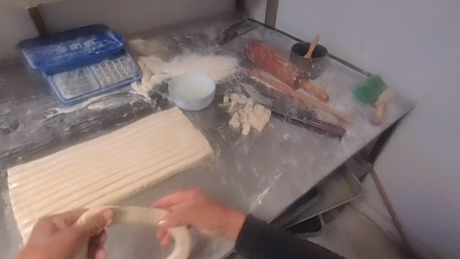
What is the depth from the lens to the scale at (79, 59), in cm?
92.8
